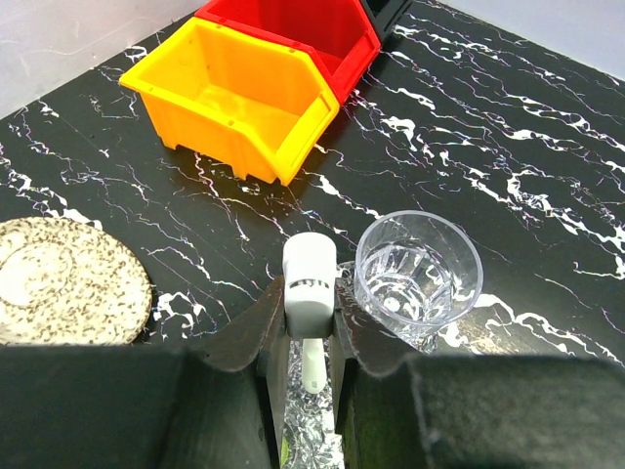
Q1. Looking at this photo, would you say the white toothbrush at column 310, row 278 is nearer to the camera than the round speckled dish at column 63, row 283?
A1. yes

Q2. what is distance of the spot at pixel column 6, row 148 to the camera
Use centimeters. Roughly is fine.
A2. 41 centimeters

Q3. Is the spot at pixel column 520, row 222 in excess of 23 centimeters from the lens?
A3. yes

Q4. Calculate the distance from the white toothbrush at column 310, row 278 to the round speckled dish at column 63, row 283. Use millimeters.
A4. 317 millimeters

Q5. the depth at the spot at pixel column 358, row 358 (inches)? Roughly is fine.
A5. 3 inches

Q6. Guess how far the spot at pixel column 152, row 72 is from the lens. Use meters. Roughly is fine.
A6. 0.37 meters

